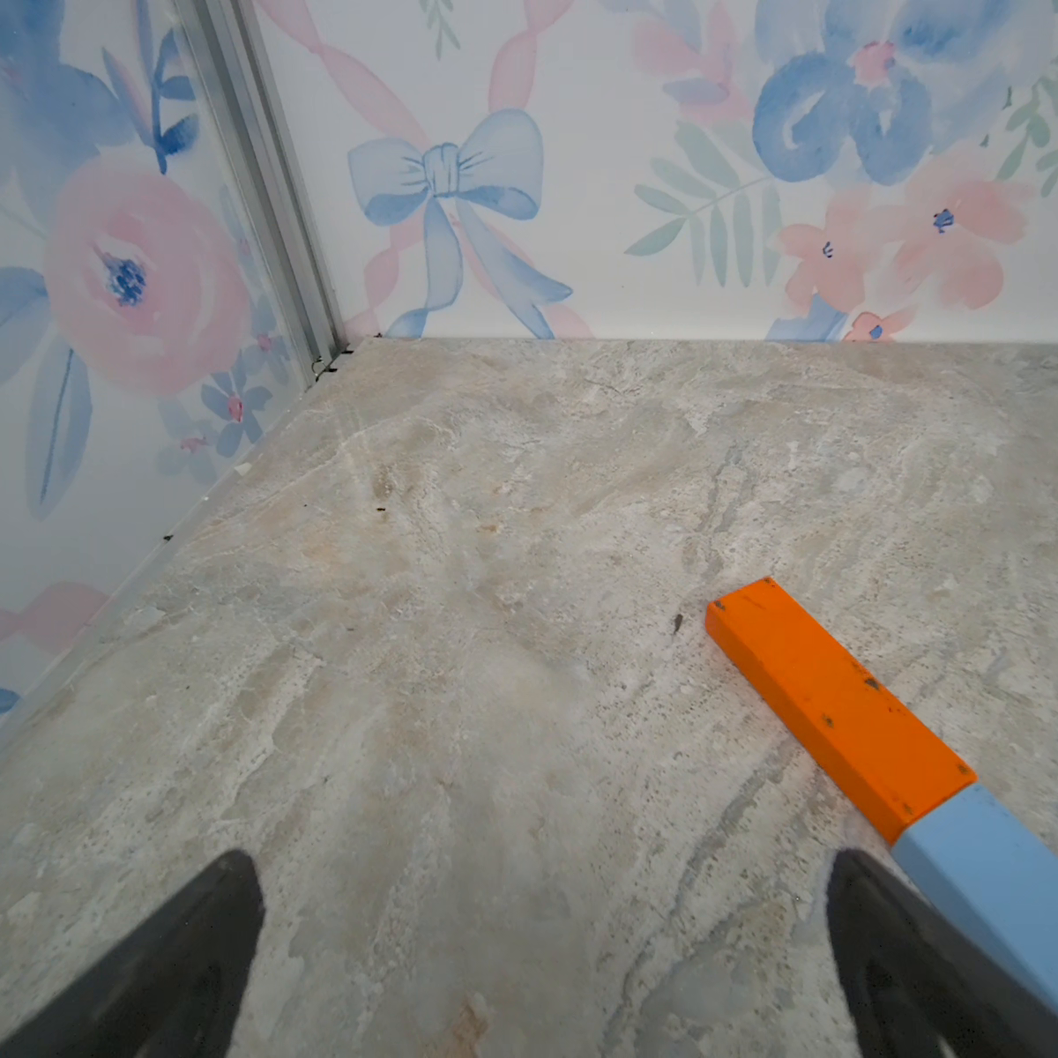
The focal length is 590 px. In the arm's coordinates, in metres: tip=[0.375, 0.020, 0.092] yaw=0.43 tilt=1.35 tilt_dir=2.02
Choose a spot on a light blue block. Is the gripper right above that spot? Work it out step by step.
Light blue block: pixel (1039, 924)
Spot straight below the gripper: (575, 1028)
Offset right in the picture ≈ 0.113 m
Offset up in the picture ≈ 0.013 m
Picture right, in the arm's axes = (cos(yaw), sin(yaw)) = (cos(0.43), sin(0.43)) = (0.909, 0.417)
Picture up, in the arm's axes = (-sin(yaw), cos(yaw)) = (-0.417, 0.909)
Move = offset right · picture right + offset up · picture up = 0.113 · (0.909, 0.417) + 0.013 · (-0.417, 0.909) = (0.097, 0.059) m
Target = tip + move = (0.375, 0.020) + (0.097, 0.059) = (0.472, 0.079) m
Distance to move = √(0.097² + 0.059²) = 0.114 m
Lined up (within 0.02 m)? 0.114 ≥ 0.02, so no
